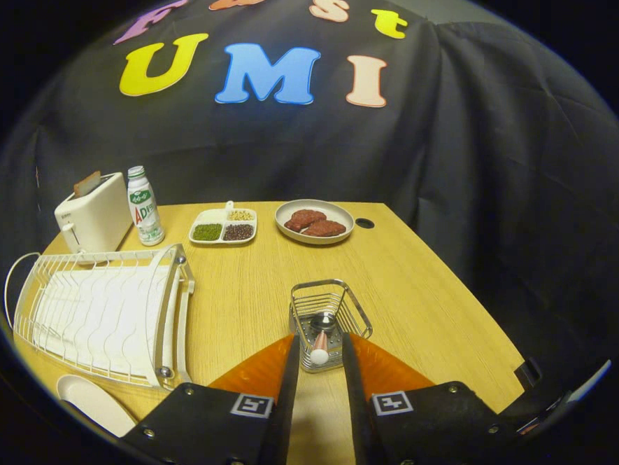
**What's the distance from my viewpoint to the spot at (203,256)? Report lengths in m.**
0.436

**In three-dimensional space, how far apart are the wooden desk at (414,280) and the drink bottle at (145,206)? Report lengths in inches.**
23.1

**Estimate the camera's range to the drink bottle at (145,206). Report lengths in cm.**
37.9

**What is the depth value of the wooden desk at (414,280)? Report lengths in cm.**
43.5

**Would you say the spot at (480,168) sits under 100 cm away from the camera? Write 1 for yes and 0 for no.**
1

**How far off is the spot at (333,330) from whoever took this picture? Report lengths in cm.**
28.1

